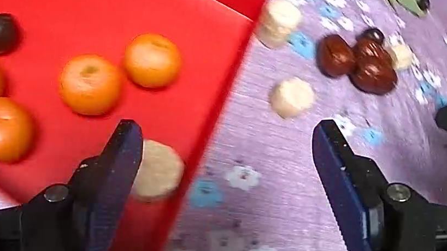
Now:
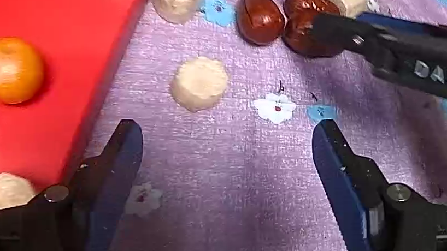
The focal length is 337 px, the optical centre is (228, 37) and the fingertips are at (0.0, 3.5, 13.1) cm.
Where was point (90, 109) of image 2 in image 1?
[216, 105]
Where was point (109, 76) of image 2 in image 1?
[229, 81]
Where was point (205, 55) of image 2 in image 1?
[297, 77]
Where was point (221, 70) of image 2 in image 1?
[311, 91]
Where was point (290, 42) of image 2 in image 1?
[355, 78]
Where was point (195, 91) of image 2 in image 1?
[294, 103]
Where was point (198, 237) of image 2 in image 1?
[282, 211]
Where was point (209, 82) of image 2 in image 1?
[302, 98]
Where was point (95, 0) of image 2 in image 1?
[211, 18]
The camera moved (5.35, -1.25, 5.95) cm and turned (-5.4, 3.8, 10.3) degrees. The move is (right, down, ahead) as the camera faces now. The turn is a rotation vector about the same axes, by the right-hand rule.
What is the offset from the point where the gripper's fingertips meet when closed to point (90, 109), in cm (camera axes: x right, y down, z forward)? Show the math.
In image 1: (216, 105)
Lens distortion: too large to triangulate
Depth by eye: about 14.7 cm
Right of the camera: about -6.5 cm
Down from the camera: about 3.4 cm
Offset = (right, down, depth) - fingertips = (-6.5, 3.4, 14.7) - (0.0, 3.5, 13.1) = (-6.5, -0.1, 1.6) cm
Would closing now pinch that exact spot? no
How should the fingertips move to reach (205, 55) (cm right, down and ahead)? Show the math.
In image 1: (297, 77)
Lens distortion: small
Corrected for the turn = (297, 77) rotated by (5.4, -3.8, -10.3) degrees = (277, 34)
Shift in x = 277 - 205 = 72 px
Pixels from centre = 277 - 228 = 49 px
Depth = (focal length * move right - pixels from centre * move ahead) / shift = (337 * 5.35 - 49 * 5.95) / 72 = (1802.95 - 291.55) / 72 = 1511.4 / 72 = 21.0 cm
Right of the camera = (x - centre x) * depth / focal length = (205 - 228) * 21.0 / 337 = -1.4 cm
Down from the camera = (y - centre y) * depth / focal length = (55 - 37) * 21.0 / 337 = 1.1 cm
Offset = (right, down, depth) - fingertips = (-1.4, 1.1, 21.0) - (0.0, 3.5, 13.1) = (-1.4, -2.4, 7.9) cm
Would closing now pinch that exact spot? no
